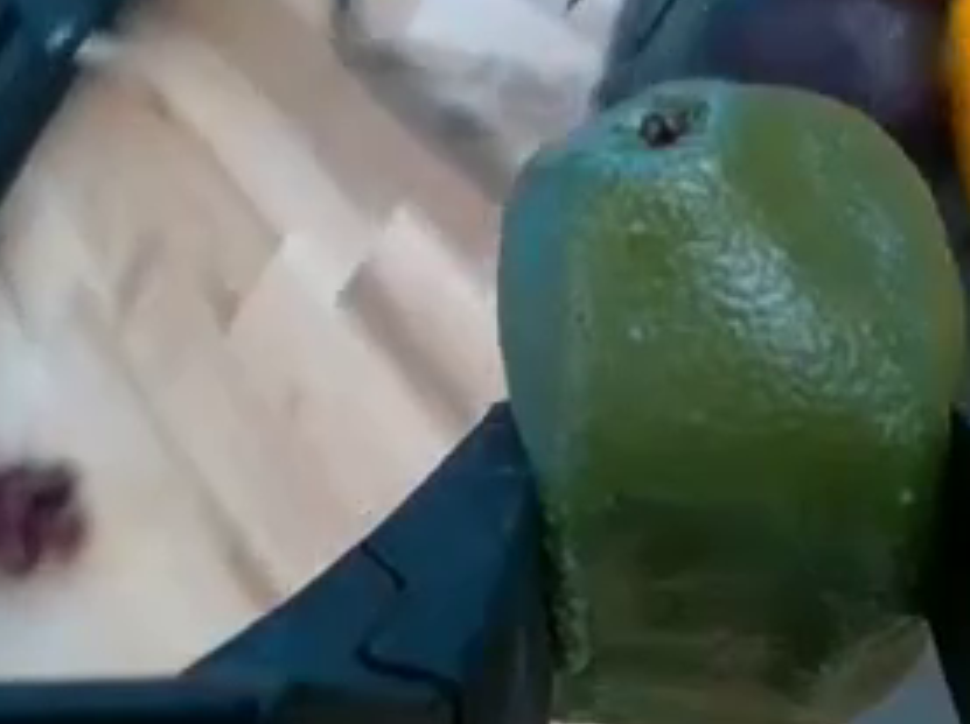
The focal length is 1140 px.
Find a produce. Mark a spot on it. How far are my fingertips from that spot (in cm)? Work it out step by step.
Where the fingertips would meet: at (724, 443), depth ≈ 10.9 cm
Produce: at (730, 288), depth ≈ 8.3 cm
Forward = object depth - fingertip depth = 8.3 - 10.9 = -2.6 cm
Right of the fingertips ≈ -0.2 cm
Down from the fingertips ≈ -1.6 cm
Straight-line distance = sqrt(forward^2 + right^2 + down^2) = sqrt((-2.6)^2 + (-0.2)^2 + (-1.6)^2) = 3.1 cm
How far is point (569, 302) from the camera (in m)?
0.09
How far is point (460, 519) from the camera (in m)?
0.08
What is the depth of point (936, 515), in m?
0.08
